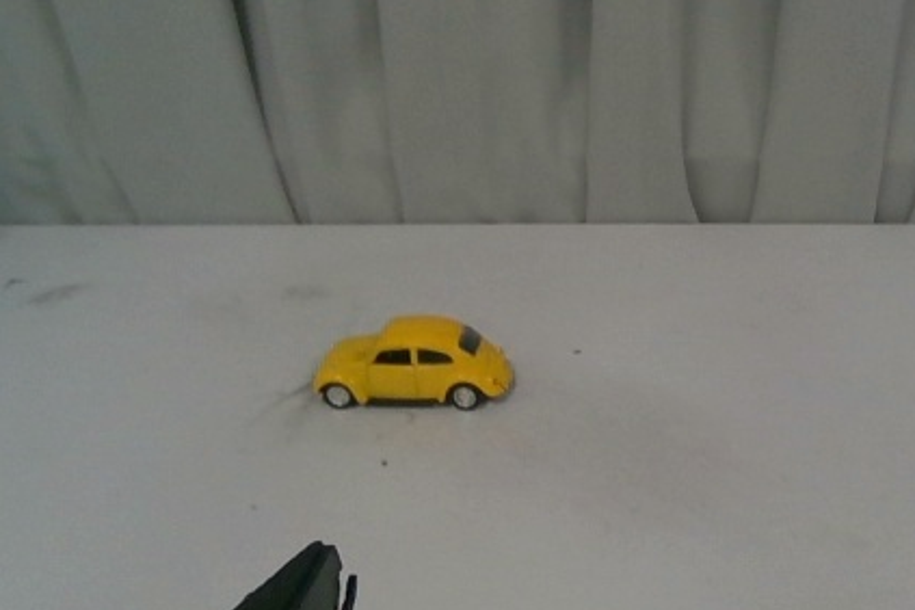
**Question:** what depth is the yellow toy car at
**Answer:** 53.4 cm.

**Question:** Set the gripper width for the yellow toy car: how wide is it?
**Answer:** 5.5 cm.

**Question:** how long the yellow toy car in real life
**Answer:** 11.7 cm.

